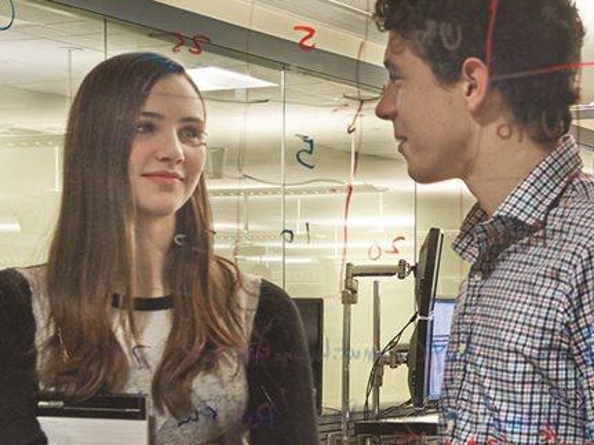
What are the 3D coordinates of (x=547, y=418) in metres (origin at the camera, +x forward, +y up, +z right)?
(1.26, -0.17, 0.22)

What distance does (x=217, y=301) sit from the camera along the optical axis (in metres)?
1.66

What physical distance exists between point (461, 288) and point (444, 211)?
113mm

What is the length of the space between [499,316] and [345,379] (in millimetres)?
369

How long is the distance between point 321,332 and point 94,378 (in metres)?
0.27

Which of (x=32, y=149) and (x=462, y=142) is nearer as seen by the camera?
(x=462, y=142)

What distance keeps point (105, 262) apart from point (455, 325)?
19.2 inches

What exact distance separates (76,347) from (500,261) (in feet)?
1.85

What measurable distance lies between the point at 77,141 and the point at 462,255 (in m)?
0.55

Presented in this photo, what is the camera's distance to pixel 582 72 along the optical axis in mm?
1407

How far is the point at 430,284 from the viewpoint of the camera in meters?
1.52

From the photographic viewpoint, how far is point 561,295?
1.27 meters

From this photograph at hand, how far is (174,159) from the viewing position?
1.67 m

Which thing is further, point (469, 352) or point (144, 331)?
point (144, 331)

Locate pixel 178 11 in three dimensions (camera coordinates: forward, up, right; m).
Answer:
(1.68, 0.25, -0.14)

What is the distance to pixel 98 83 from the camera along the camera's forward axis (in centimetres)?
172

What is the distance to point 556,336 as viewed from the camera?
126cm

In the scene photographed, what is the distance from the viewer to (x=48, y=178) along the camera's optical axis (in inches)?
69.6

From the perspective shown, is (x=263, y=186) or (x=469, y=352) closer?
(x=469, y=352)

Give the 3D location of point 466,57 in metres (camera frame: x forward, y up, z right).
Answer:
(1.42, 0.17, 0.17)

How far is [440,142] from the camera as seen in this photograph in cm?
144
